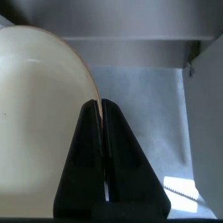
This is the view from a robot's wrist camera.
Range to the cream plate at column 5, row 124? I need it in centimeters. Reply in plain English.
The cream plate at column 5, row 124 appears at a camera distance of 14.8 centimeters.
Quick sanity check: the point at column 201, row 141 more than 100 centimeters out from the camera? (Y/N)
N
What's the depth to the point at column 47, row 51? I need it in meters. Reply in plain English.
The point at column 47, row 51 lies at roughly 0.137 meters from the camera.
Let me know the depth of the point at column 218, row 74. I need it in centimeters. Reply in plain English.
The depth of the point at column 218, row 74 is 38.4 centimeters.
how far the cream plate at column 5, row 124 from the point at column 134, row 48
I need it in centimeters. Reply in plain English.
A straight line from the cream plate at column 5, row 124 to the point at column 134, row 48 would be 62.5 centimeters long.
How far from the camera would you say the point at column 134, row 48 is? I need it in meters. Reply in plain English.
The camera sees the point at column 134, row 48 at a depth of 0.710 meters.
